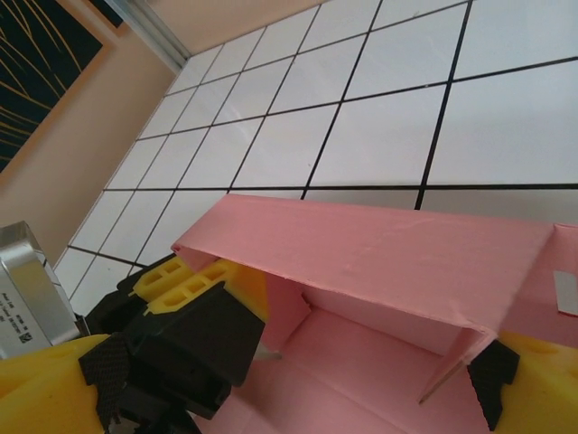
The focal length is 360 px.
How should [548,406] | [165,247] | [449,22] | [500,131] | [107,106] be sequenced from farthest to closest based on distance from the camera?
[107,106] → [165,247] → [449,22] → [500,131] → [548,406]

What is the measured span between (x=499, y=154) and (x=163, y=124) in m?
0.49

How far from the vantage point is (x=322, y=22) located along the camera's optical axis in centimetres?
44.8

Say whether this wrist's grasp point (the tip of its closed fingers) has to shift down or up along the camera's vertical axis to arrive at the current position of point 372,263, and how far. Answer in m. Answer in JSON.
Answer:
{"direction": "up", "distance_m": 0.021}

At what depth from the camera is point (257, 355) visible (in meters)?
0.24

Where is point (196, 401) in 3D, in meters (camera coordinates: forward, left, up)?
(0.171, 0.045, -0.087)

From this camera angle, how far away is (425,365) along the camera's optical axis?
0.19 m

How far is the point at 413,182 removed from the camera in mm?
250

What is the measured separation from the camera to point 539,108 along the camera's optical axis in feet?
0.74

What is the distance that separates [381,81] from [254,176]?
0.15 metres

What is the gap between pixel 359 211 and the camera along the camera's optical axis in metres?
0.13

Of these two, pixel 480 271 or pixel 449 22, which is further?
pixel 449 22

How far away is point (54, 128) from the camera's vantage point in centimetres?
56.8

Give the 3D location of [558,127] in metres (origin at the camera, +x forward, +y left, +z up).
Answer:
(0.212, -0.162, 0.056)

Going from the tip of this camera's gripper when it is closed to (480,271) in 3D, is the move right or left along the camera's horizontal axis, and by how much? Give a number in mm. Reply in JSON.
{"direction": "right", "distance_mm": 49}

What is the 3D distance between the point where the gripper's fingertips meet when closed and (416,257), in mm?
45

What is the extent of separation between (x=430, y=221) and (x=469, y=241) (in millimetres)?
15

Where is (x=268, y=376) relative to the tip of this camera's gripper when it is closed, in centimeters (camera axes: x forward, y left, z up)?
(13.8, 1.5, -6.7)

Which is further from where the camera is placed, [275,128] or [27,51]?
[27,51]

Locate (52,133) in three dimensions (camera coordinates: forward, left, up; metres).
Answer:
(0.565, 0.377, 0.140)

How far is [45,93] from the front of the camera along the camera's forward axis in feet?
1.84

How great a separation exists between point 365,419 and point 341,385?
2.2cm

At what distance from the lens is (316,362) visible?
21.9 centimetres

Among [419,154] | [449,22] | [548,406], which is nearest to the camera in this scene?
[548,406]

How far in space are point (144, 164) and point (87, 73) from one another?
0.23m

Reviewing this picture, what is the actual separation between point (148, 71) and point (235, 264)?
0.64 metres

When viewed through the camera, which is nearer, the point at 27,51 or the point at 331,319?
the point at 331,319
